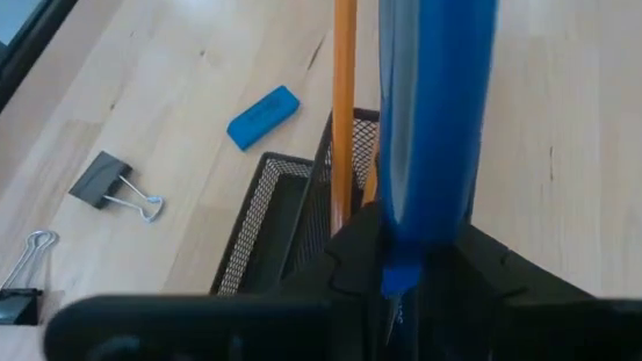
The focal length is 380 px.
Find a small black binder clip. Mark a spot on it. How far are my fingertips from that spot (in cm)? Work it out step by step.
Where the fingertips would meet: pixel (397, 227), depth ~ 10.9 cm
Small black binder clip: pixel (101, 180), depth ~ 23.8 cm
Ahead = object depth - fingertip depth = 23.8 - 10.9 = 12.9 cm
Right of the fingertips ~ -17.6 cm
Down from the fingertips ~ -0.8 cm
Distance = sqrt(ahead**2 + right**2 + down**2) = sqrt(12.9**2 + (-17.6)**2 + (-0.8)**2) = 21.8 cm
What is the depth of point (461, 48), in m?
0.056
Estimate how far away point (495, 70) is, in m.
0.255
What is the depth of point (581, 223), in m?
0.213
